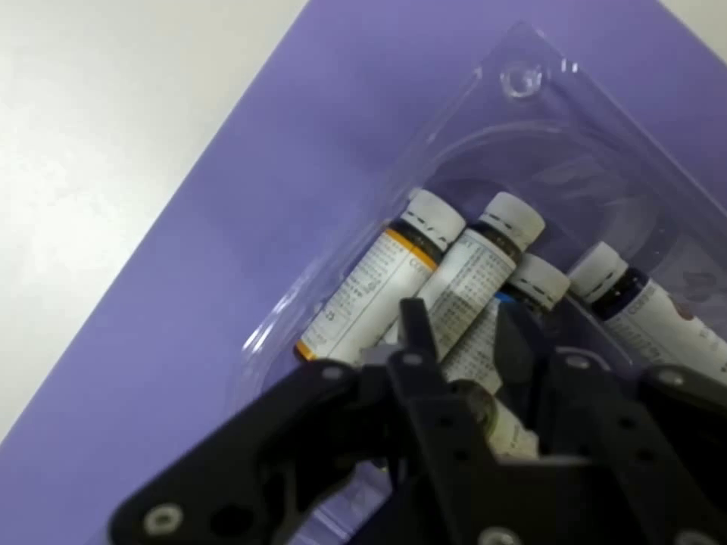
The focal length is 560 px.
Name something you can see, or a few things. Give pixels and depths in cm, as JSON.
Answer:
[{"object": "blue-banded bottle", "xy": [475, 355], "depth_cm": 20.7}, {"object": "plastic container", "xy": [559, 136], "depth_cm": 22.3}, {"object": "table", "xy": [29, 151], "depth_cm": 20.3}, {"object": "orange-banded bottle", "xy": [366, 299], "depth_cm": 19.6}, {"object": "lone bottle", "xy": [669, 333], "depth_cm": 21.0}, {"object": "purple mat", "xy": [180, 303], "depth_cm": 21.5}]

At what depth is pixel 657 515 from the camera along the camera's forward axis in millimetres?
74

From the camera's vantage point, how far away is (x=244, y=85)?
8.16 inches

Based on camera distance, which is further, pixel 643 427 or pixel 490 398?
pixel 490 398

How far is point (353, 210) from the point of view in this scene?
0.217 meters

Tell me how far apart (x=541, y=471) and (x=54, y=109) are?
20.1 cm

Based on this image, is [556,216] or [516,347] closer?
[516,347]

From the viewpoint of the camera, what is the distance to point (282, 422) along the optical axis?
0.102 meters

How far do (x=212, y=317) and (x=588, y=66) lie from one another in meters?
0.179

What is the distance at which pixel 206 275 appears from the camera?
21.5cm

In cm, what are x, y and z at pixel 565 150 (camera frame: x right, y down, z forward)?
(8.1, -4.9, 22.4)

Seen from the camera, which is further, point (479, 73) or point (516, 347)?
point (479, 73)

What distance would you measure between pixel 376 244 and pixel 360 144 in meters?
0.041

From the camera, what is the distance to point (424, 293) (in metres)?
0.203

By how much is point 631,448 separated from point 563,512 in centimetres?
1.6

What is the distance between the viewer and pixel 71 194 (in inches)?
8.13

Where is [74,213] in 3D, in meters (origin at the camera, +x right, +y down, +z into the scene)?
(-0.108, -0.022, 0.208)

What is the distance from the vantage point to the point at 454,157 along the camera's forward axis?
219 millimetres
